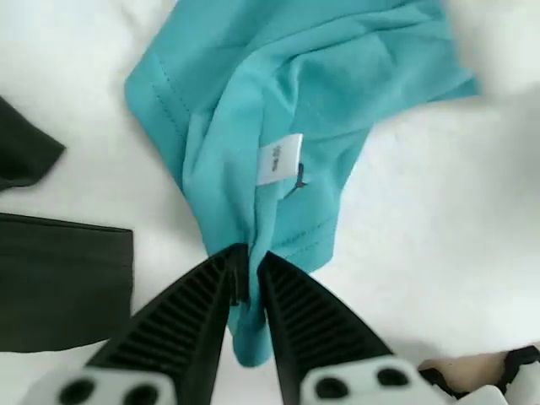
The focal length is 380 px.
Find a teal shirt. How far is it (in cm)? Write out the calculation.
Pixel: (321, 94)
Opposite edges: (155, 37), (344, 184)
Span in the image = sqrt((344 - 155)**2 + (184 - 37)**2) = 239 px
Physical span ~ 10.0 cm
Distance from the camera = focal length * physical span / span in the image = 380 * 10.0 / 239 = 15.9 cm
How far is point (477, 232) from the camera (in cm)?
18.5
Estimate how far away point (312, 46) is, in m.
0.150
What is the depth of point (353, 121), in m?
0.157
